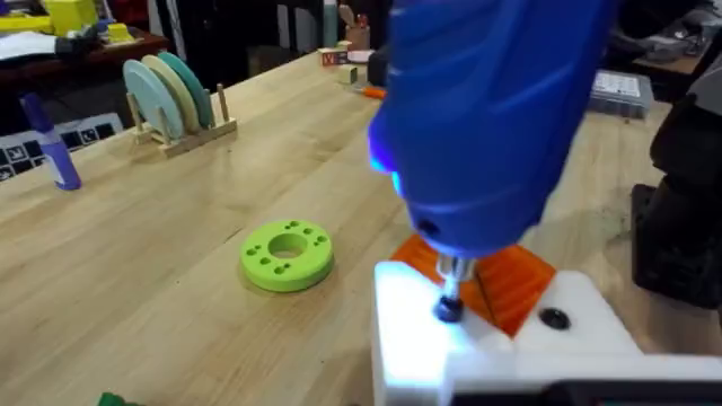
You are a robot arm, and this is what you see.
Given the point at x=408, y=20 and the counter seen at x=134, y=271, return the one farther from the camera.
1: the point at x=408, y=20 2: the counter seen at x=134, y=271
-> 2
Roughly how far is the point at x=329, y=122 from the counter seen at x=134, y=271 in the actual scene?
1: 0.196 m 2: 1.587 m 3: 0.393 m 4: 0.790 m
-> 3
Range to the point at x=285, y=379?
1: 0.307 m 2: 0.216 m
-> 1
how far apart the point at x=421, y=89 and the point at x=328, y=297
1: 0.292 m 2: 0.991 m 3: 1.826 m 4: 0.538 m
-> 1
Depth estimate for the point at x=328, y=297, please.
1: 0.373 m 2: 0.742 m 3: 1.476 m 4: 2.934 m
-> 1
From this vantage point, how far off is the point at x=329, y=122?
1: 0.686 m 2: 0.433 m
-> 1
